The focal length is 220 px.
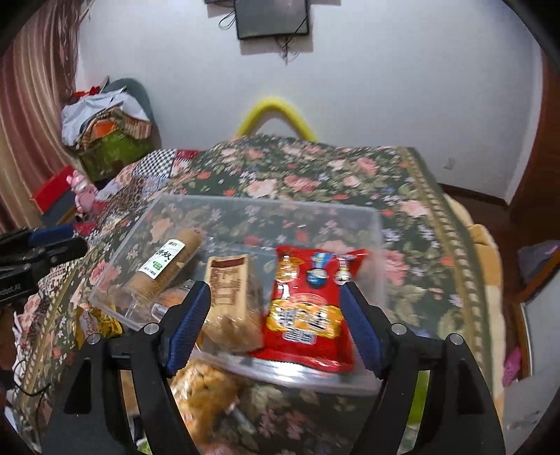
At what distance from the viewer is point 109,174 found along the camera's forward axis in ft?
3.756

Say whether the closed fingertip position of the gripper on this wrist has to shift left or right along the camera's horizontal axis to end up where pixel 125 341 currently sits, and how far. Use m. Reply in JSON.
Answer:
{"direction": "left", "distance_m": 0.060}

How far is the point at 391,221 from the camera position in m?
0.289

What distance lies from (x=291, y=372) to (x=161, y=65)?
66.57 inches

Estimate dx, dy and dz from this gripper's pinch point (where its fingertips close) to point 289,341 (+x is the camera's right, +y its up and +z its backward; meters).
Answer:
(0.013, -0.056, -0.039)

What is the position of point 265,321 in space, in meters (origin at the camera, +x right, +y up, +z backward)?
(-0.007, -0.080, -0.185)

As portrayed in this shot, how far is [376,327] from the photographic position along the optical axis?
7.2 centimetres

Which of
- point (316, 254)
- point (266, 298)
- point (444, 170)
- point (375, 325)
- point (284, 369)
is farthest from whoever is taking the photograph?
point (444, 170)

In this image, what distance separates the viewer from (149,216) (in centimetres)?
22.7

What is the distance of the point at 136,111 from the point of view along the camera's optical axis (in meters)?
1.064

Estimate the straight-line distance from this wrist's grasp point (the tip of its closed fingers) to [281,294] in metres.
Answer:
0.064

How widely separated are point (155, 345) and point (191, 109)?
155.1 cm

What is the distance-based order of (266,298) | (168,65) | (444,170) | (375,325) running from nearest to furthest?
1. (375,325)
2. (266,298)
3. (168,65)
4. (444,170)

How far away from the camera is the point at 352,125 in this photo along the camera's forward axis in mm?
1152

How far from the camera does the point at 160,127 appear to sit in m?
1.342

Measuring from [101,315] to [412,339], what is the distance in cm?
31.0

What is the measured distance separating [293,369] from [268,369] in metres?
0.022

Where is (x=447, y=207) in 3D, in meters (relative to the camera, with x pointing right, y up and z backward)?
(0.307, 0.044, -0.289)

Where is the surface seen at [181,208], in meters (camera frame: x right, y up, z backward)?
(-0.113, 0.030, -0.249)

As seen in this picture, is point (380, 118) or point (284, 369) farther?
point (380, 118)

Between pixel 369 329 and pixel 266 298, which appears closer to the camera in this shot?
pixel 369 329

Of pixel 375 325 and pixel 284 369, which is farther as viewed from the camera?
pixel 284 369

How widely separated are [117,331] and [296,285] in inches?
8.72

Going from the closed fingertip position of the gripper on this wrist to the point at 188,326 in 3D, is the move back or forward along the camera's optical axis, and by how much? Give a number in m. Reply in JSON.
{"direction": "back", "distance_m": 0.051}

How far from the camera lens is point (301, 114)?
3.848 feet

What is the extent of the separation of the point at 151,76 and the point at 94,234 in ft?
3.936

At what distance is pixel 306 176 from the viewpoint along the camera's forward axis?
16.77 inches
